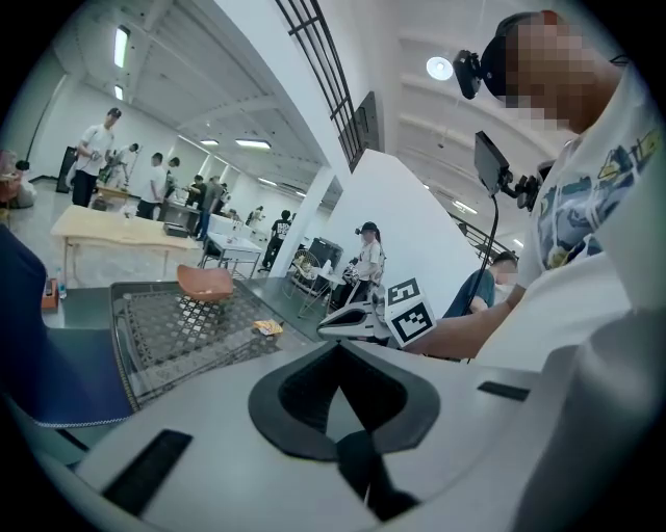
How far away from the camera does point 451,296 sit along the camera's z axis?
2.659m

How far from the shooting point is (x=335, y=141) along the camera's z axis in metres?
2.279

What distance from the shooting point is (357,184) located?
332.0cm

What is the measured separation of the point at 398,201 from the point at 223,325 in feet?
11.314

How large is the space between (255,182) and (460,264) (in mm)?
6146

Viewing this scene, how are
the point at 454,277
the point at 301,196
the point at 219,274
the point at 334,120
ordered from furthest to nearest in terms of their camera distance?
the point at 301,196 > the point at 454,277 > the point at 334,120 > the point at 219,274

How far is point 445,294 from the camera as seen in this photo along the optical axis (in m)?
2.691

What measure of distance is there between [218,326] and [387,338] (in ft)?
1.795

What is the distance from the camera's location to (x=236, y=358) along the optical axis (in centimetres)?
37.6

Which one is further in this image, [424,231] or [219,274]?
[424,231]

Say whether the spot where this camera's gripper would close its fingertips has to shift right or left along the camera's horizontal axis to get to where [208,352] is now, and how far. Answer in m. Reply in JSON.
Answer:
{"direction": "left", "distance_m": 0.370}

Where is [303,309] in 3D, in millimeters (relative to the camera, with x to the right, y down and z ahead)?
(-468, 668, 2214)

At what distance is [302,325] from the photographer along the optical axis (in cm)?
184.5

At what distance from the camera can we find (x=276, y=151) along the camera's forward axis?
10.612 feet

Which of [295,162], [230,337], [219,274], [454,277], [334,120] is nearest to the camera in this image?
[230,337]

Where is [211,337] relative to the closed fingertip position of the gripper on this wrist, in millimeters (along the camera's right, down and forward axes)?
(-400, 181, 286)

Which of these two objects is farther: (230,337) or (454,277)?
(454,277)

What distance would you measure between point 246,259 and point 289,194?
10.293ft

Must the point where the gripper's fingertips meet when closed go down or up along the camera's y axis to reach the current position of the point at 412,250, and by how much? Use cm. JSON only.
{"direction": "up", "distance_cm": 30.1}

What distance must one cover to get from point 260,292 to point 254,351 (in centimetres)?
191.4

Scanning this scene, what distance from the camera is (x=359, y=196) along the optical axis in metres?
3.289

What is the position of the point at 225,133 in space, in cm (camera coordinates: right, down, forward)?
(-283.5, -335.9, 284.4)

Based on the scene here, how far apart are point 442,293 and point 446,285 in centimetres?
18.4

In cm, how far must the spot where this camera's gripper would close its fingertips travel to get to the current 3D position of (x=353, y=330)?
15.4

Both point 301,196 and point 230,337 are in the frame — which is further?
point 301,196

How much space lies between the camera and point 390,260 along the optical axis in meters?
3.023

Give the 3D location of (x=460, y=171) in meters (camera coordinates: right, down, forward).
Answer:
(4.259, -3.131, 4.065)
